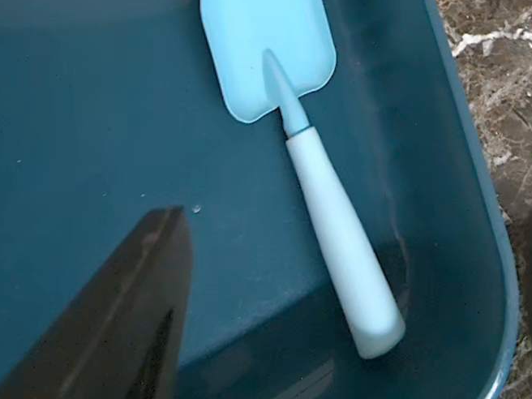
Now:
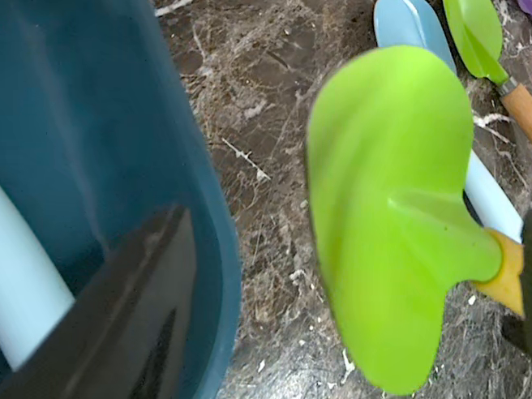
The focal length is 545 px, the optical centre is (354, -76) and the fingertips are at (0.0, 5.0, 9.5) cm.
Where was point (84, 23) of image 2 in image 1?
[399, 69]
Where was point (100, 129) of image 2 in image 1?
[399, 152]
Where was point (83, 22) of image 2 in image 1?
[397, 67]
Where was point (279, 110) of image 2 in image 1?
[520, 163]
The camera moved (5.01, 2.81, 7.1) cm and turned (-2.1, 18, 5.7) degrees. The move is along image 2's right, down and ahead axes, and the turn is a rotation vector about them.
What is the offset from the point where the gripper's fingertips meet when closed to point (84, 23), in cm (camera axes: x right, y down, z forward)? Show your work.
Match in image 1: (399, 69)
Lens distortion: small
Without the rotation = (399, 69) rotated by (2.1, -18, -5.7) degrees = (240, 54)
Shift in x = 240 - 84 = 156 px
Pixels from centre = 240 - 354 = -114 px
Depth = (focal length · move right - pixels from centre · move ahead) / shift = (545 · 5.01 - (-114) · 7.1) / 156 = (2730.45 - (-809.4)) / 156 = 3539.85 / 156 = 22.7 cm
Right of the camera ≈ -11.2 cm
Down from the camera ≈ 3.9 cm
From the fingertips = (right, down, depth) - fingertips = (-11.2, 3.9, 22.7) - (0.0, 5.0, 9.5) = (-11.2, -1.1, 13.2) cm
Between the fingers? no
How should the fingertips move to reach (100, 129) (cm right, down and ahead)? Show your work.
Match in image 1: (399, 152)
Lens distortion: small
Without the rotation = (399, 152) rotated by (2.1, -18, -5.7) degrees = (248, 135)
Shift in x = 248 - 100 = 148 px
Pixels from centre = 248 - 354 = -106 px
Depth = (focal length · move right - pixels from centre · move ahead) / shift = (545 · 5.01 - (-106) · 7.1) / 148 = (2730.45 - (-752.6)) / 148 = 3483.05 / 148 = 23.5 cm
Right of the camera ≈ -10.9 cm
Down from the camera ≈ 8.3 cm
From the fingertips = (right, down, depth) - fingertips = (-10.9, 8.3, 23.5) - (0.0, 5.0, 9.5) = (-10.9, 3.3, 14.0) cm
Between the fingers? no
